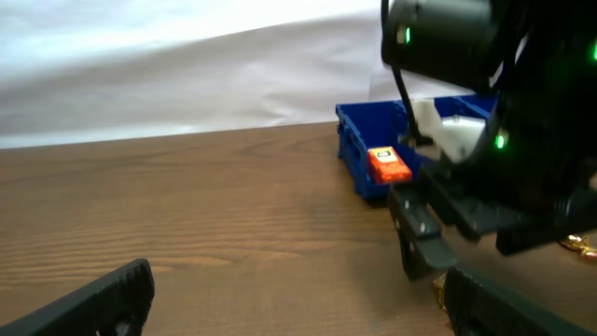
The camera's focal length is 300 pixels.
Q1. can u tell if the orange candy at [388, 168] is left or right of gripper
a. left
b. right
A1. b

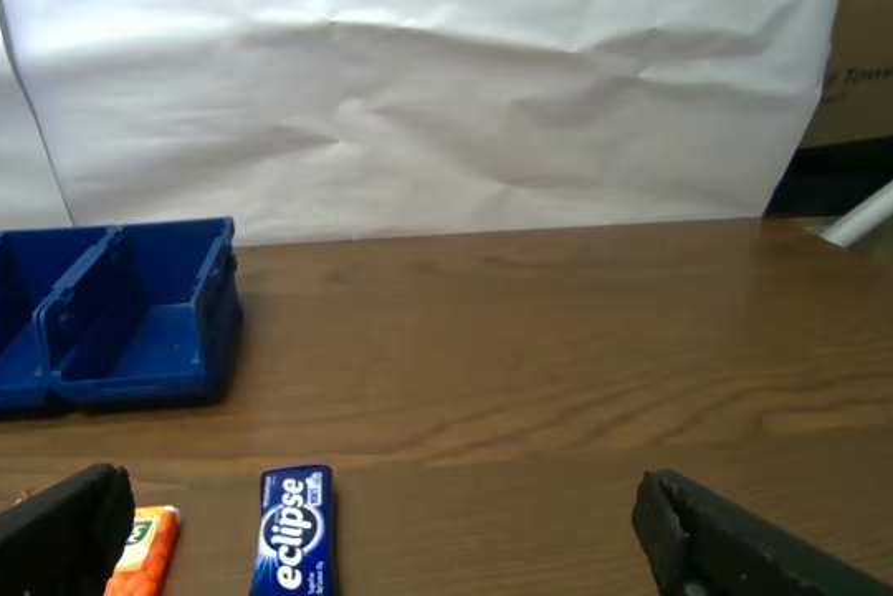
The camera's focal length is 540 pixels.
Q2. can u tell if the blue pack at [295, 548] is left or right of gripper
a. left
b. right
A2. a

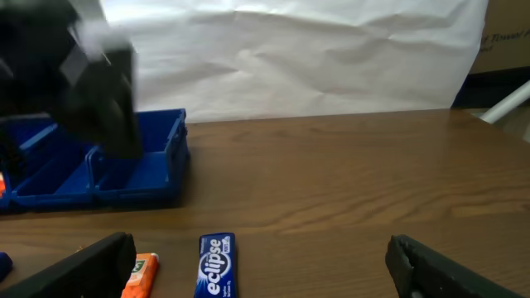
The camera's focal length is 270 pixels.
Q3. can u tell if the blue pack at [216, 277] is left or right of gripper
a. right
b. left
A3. b

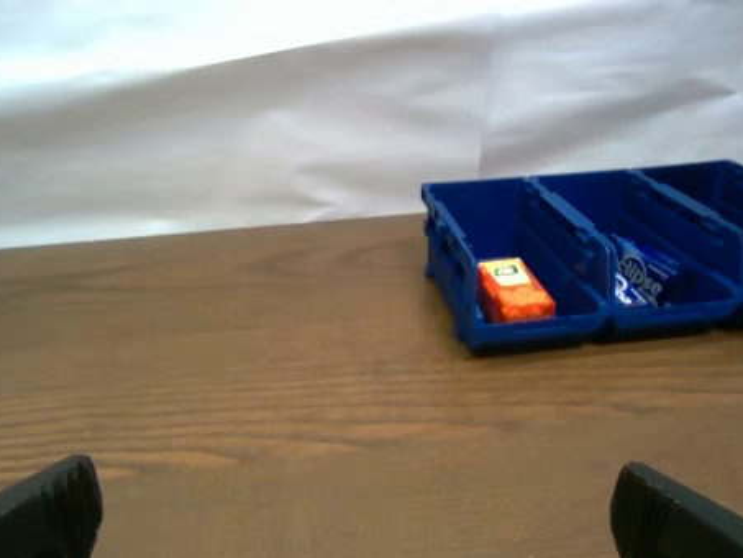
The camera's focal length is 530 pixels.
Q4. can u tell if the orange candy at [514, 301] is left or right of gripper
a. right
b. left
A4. a

